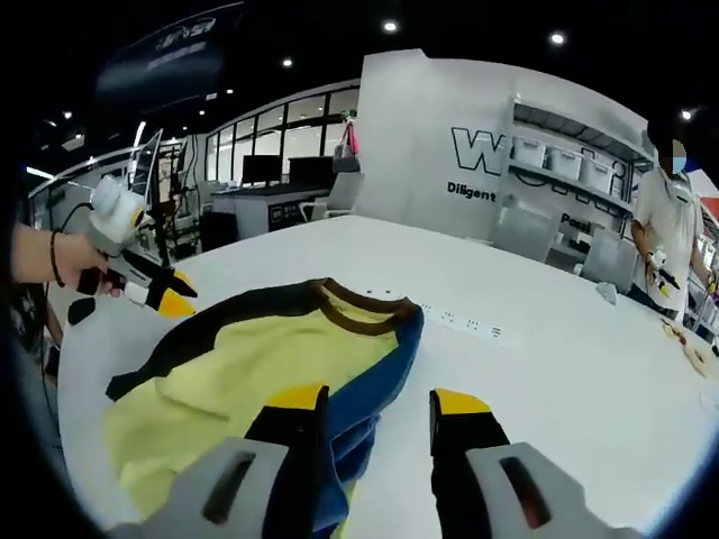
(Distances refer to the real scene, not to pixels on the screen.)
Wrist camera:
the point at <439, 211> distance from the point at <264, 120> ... 4.14 m
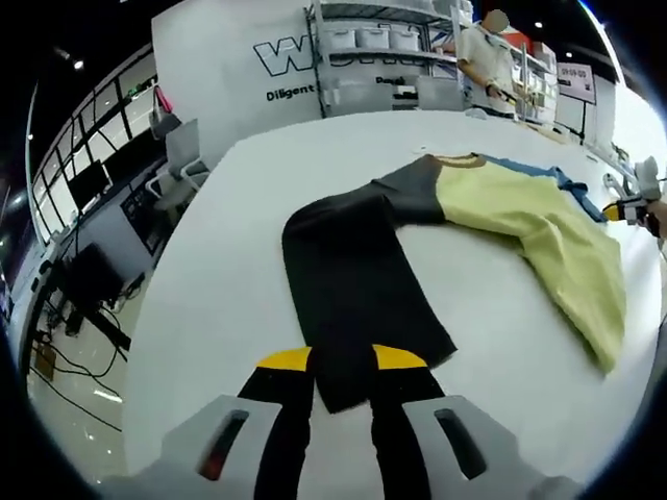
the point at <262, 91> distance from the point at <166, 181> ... 1.37 m
